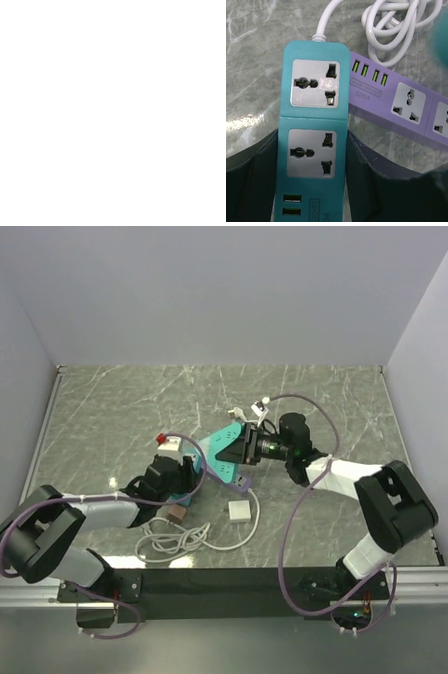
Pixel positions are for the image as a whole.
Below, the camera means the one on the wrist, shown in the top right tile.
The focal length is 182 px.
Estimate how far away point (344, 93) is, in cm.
12.9
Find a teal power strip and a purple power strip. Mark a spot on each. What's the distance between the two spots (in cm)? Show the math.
Teal power strip: at (314, 92), depth ≈ 12.8 cm
Purple power strip: at (409, 108), depth ≈ 17.6 cm
Difference in the image plane ≈ 9.1 cm
Depth difference = 17.6 - 12.8 = 4.8 cm
Straight-line distance = sqrt(difference in the image plane^2 + depth difference^2) = sqrt(9.1^2 + 4.8^2) = 10.3 cm
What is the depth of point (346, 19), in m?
0.209
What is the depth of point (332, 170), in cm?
12.5
